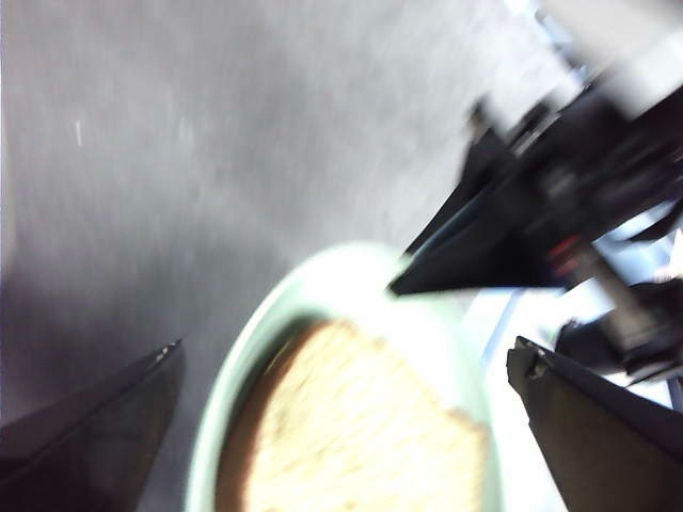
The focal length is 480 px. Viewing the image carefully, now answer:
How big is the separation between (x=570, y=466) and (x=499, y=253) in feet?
0.36

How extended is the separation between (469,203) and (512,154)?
2.7 centimetres

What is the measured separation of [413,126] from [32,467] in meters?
0.53

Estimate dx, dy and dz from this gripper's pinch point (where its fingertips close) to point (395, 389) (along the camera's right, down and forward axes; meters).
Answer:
(0.016, 0.018, 0.031)

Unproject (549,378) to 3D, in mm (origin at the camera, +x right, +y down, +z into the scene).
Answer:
(45, 27, 110)

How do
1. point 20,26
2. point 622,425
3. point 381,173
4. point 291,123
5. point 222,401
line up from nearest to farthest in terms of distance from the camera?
point 622,425, point 222,401, point 20,26, point 291,123, point 381,173

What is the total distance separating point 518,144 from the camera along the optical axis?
21.0cm

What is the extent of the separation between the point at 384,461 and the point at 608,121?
0.15m

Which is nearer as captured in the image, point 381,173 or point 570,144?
point 570,144

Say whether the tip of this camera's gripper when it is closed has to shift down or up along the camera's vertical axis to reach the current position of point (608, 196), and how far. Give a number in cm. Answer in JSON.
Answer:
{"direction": "up", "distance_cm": 5.0}

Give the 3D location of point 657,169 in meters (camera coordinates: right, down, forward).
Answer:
(0.116, -0.033, 0.184)

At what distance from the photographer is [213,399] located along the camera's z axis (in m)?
0.15

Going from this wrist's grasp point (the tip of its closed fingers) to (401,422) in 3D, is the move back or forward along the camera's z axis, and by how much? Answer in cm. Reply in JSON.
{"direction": "forward", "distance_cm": 2.7}

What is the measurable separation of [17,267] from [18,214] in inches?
1.46

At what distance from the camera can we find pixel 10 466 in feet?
0.23

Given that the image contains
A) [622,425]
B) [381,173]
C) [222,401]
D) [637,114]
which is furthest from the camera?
[381,173]

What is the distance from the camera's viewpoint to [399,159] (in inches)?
20.83

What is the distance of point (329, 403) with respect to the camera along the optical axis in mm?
156

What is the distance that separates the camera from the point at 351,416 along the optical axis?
6.15 inches

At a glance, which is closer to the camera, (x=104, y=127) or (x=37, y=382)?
(x=37, y=382)

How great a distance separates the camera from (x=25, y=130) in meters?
0.34

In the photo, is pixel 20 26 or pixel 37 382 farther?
pixel 20 26

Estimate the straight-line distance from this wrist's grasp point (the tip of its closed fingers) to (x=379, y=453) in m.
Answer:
0.04

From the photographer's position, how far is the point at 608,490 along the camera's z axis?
0.09 m

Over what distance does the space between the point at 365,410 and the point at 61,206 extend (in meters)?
0.28

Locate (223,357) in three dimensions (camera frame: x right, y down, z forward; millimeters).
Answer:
(-91, 73, 350)

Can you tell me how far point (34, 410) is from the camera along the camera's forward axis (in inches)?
11.38
